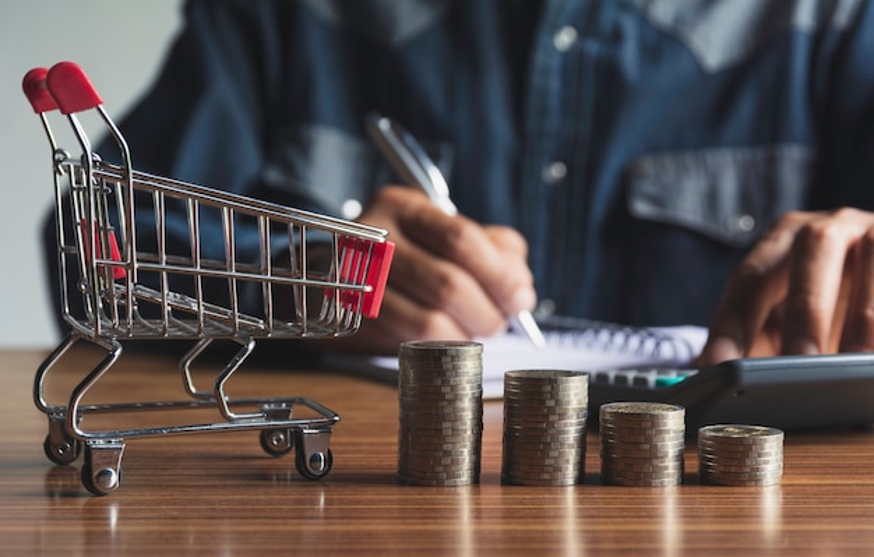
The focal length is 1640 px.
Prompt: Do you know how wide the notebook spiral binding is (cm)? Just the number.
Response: 1.2

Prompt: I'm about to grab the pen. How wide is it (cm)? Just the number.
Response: 1.2

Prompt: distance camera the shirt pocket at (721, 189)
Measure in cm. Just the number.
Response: 96.5

